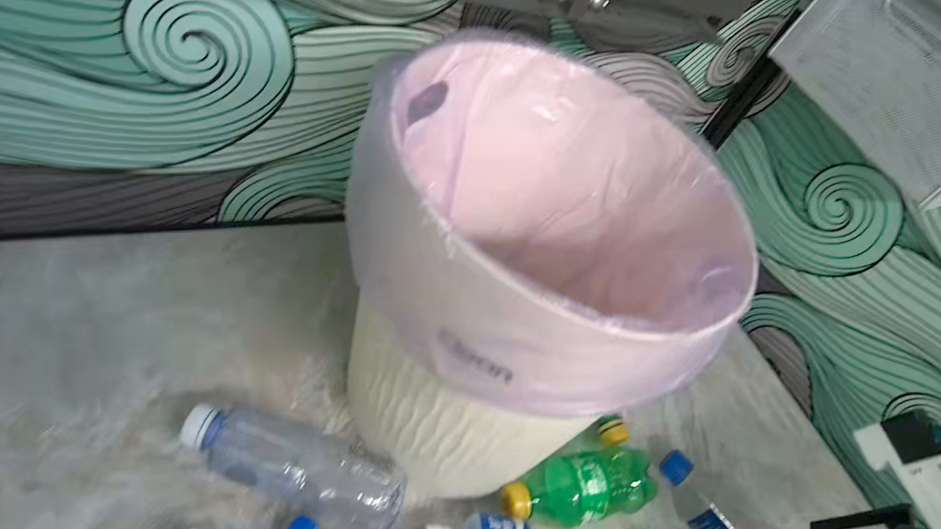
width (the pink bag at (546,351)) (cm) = 23
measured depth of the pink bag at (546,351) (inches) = 11
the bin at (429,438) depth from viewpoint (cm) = 39
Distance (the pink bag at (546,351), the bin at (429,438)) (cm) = 16
